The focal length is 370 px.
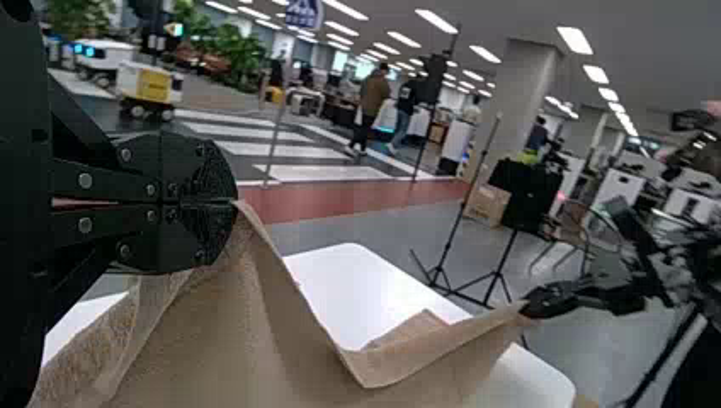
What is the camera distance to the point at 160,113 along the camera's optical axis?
5.179 m

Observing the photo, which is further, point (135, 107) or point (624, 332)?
point (135, 107)

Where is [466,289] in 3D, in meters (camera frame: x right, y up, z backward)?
(0.797, -0.658, -2.765)

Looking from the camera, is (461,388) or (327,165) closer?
(461,388)

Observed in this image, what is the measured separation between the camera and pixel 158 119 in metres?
5.202

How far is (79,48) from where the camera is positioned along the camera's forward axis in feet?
19.677

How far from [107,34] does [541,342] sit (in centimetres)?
904.5

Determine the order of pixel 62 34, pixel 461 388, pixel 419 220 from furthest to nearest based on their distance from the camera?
1. pixel 62 34
2. pixel 419 220
3. pixel 461 388

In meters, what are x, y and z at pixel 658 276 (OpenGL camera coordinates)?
(0.405, -0.100, -0.495)

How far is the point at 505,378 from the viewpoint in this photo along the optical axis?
655 millimetres

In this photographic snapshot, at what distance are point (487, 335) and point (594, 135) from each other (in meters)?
7.636

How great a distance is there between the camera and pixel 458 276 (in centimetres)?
297.2

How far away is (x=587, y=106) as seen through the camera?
268.42 inches

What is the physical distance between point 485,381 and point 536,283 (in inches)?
117.29

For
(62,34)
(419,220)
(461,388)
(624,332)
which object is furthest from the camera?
(62,34)

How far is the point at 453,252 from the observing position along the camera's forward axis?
11.241 feet

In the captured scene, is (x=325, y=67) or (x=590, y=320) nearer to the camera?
(x=590, y=320)

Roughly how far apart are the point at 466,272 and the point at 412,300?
2396 millimetres

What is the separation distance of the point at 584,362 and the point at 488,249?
162.6 centimetres

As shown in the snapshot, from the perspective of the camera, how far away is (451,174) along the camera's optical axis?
23.444 ft

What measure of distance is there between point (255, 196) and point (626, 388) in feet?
10.033

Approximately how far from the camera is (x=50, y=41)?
7.209 metres

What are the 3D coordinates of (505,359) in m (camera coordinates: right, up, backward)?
(0.279, -0.302, -0.703)
